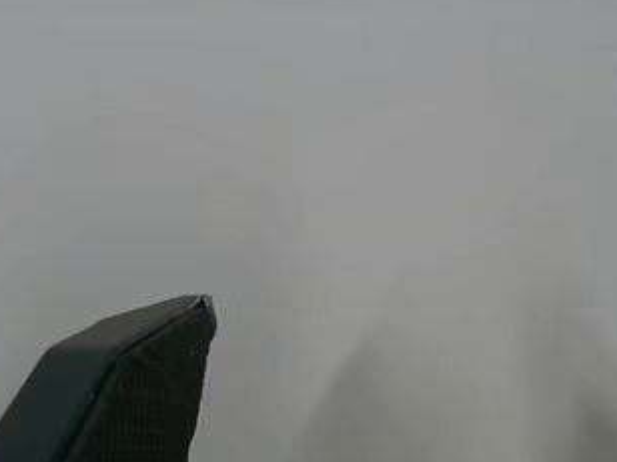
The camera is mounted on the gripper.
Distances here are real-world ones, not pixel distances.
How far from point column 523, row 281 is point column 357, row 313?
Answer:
3.3 cm
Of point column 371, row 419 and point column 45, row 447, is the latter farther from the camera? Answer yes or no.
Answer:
No
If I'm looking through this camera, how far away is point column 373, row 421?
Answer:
12.2 cm
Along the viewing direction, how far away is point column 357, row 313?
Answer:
14.0 cm
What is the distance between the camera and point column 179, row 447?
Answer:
8.9 cm
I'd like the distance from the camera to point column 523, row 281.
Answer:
14.6 cm
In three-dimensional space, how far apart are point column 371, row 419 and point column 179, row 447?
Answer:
4.1 cm
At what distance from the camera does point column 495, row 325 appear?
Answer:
13.8 cm
